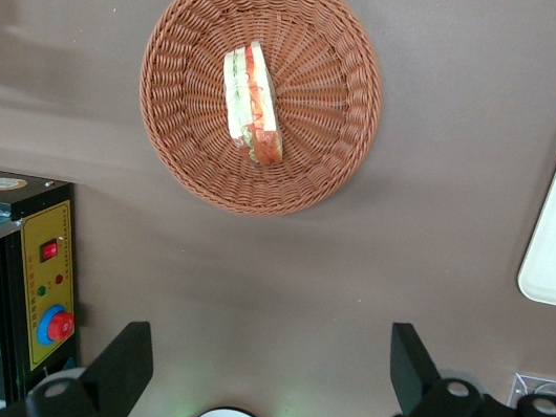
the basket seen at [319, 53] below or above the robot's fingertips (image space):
above
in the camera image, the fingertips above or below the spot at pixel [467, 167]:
below
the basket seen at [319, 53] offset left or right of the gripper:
right 0.032 m
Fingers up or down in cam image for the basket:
up
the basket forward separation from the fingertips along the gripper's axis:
0.377 m
